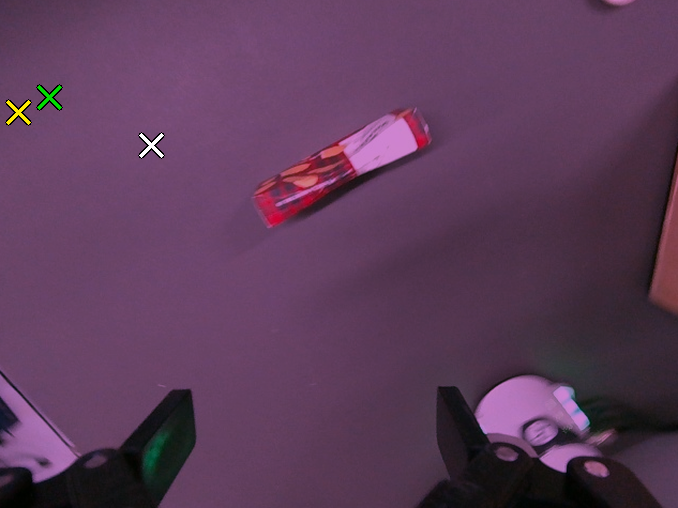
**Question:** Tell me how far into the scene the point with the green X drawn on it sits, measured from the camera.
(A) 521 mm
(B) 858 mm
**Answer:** A

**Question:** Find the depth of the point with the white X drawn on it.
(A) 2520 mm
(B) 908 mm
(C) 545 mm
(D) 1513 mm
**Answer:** C

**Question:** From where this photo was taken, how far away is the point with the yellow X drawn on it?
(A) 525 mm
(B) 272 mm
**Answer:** A

